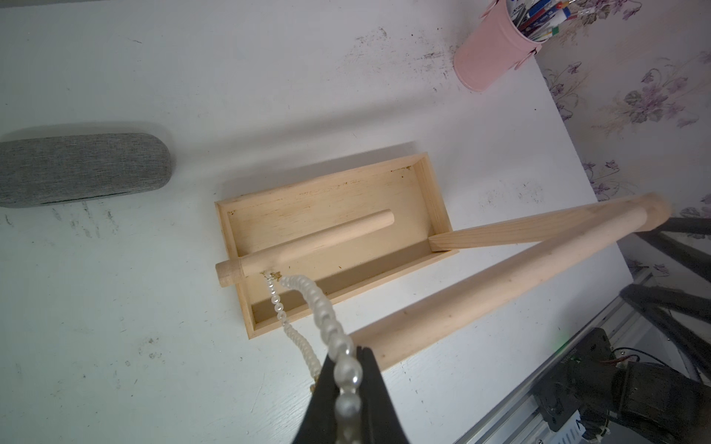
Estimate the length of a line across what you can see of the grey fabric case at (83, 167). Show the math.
True size ~ 6.2 cm
Edge pixels: (81, 135), (86, 198)
Size in pixels = sqrt((86 - 81)**2 + (198 - 135)**2) = 63 px
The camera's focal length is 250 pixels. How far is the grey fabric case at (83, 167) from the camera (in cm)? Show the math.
Distance = focal length * true size / size in pixels = 250 * 6.2 / 63 = 24.6 cm
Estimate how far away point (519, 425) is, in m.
0.396
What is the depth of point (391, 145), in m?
0.408
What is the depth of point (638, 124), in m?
0.497
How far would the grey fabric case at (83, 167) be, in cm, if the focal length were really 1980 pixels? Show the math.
Distance = focal length * true size / size in pixels = 1980 * 6.2 / 63 = 194.9 cm
